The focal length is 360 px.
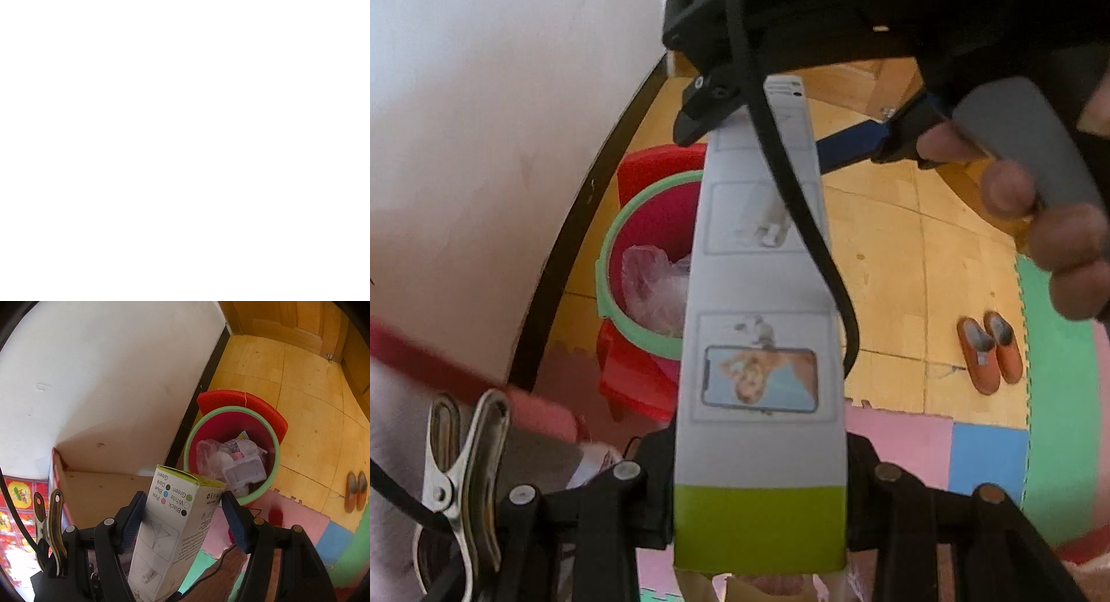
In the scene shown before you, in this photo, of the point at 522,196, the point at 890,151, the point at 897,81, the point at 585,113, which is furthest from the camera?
the point at 897,81

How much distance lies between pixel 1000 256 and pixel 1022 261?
12.1 cm

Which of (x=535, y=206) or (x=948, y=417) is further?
(x=948, y=417)

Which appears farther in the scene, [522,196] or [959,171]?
[959,171]

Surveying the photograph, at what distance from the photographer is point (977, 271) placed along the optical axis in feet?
3.265

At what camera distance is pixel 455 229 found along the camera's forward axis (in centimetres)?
42.6

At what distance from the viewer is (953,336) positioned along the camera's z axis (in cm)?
90.5

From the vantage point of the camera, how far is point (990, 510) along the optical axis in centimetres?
5.4

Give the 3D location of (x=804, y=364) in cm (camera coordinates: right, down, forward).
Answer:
(1.5, 1.5, 8.2)

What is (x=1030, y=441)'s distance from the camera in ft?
2.596

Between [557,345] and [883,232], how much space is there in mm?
950

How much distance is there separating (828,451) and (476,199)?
2.091ft

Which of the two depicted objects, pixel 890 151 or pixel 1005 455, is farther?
pixel 1005 455

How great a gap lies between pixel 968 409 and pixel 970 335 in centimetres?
21.6

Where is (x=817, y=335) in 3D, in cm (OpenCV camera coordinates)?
(1.9, 0.8, 8.5)

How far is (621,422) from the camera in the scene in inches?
29.70

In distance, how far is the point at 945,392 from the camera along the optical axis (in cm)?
84.8

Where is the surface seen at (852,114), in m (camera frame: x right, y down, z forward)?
(0.430, -0.738, 1.225)

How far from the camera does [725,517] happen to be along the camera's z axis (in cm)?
6.8

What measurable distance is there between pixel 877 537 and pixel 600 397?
809 mm

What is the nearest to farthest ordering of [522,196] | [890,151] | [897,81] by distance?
[890,151]
[522,196]
[897,81]

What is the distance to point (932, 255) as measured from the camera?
992 millimetres
